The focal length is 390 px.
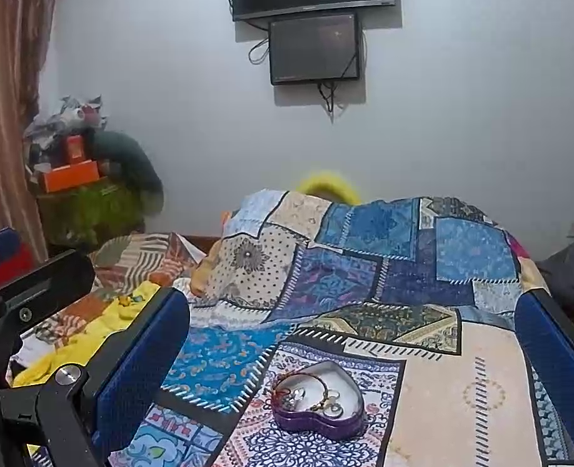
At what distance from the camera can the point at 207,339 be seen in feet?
1.849

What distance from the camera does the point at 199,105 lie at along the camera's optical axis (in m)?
1.810

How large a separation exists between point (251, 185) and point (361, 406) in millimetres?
1579

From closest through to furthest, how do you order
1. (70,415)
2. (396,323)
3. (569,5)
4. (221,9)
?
(70,415), (396,323), (569,5), (221,9)

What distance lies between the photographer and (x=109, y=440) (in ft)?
0.255

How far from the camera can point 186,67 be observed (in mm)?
1762

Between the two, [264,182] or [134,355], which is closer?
[134,355]

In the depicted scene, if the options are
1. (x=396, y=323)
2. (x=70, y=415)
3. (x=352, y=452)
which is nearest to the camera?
(x=70, y=415)

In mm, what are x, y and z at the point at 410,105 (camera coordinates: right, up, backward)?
(519, 541, -1520)

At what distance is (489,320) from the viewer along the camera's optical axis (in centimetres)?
54.7

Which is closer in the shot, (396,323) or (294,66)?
(396,323)

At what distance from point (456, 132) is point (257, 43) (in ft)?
3.221

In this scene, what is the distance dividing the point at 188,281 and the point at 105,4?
1.776 meters

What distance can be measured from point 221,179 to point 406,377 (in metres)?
1.601

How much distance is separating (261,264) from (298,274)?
0.090 metres

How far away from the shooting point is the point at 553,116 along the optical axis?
1.333 m

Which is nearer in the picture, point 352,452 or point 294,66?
point 352,452

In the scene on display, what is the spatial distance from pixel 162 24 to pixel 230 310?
5.303 ft

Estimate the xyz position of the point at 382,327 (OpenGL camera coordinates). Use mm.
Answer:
(135, -138, -540)

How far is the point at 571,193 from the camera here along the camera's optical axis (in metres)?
1.431

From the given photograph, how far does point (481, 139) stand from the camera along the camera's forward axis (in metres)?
1.481

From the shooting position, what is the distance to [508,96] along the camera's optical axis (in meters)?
1.370

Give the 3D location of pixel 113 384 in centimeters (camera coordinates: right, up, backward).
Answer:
(-4.3, -3.7, -8.4)
